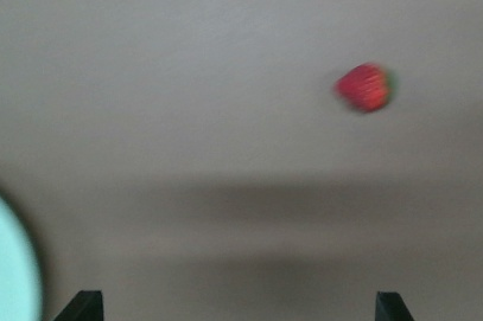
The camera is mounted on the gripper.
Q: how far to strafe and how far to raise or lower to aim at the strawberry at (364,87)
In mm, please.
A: right 73mm / up 77mm
